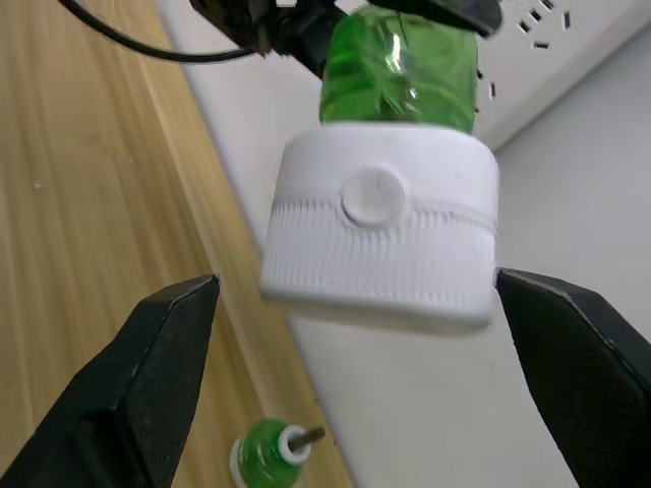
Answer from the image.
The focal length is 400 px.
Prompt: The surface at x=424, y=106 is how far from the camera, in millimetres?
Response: 103 mm

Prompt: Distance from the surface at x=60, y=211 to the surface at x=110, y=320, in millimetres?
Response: 93 mm

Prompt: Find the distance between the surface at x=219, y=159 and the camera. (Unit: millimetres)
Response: 443 mm

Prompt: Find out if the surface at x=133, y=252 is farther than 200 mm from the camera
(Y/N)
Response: Y

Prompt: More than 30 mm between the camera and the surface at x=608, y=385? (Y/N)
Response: Y

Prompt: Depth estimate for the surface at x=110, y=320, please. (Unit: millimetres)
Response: 270 mm

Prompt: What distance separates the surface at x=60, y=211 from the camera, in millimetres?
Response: 290 mm

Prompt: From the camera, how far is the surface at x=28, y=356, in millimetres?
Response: 232 mm

